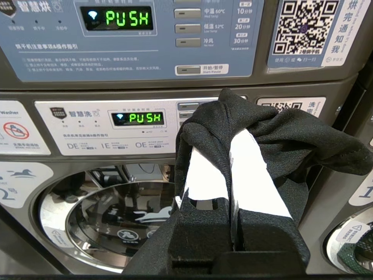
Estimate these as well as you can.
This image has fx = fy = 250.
[INFO] the point at column 166, row 158 z distance from camera: 16.2 inches
[INFO] the point at column 3, row 154 distance from lens: 16.2 inches
[INFO] farther target (the point at column 282, row 98, the point at column 6, row 63): The point at column 282, row 98
[INFO] the point at column 2, row 143 camera distance: 15.5 inches
[INFO] real distance the point at column 113, row 17 to the point at column 166, row 158: 8.7 inches
[INFO] the point at column 282, row 98 distance from the point at column 6, row 63: 13.3 inches
